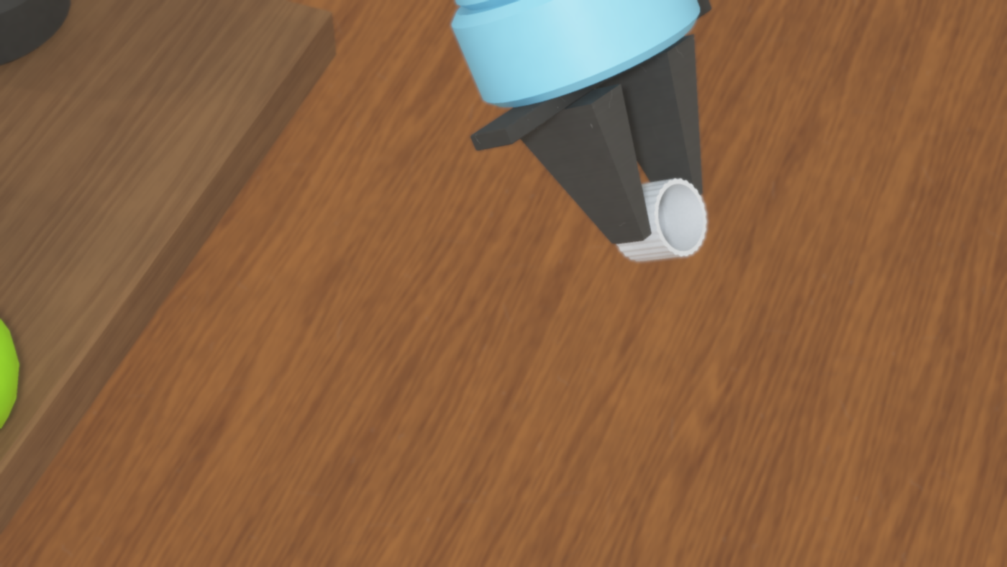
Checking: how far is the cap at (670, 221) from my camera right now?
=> About 2.2 ft.
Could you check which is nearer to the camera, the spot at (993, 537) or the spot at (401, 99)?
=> The spot at (993, 537).
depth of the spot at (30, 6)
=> About 2.8 ft.
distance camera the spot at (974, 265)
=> About 6.2 ft.
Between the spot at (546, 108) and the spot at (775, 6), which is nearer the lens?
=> The spot at (546, 108).
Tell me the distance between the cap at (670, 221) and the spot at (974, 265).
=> About 4.2 ft.
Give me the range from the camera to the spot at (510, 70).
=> About 2.0 ft.
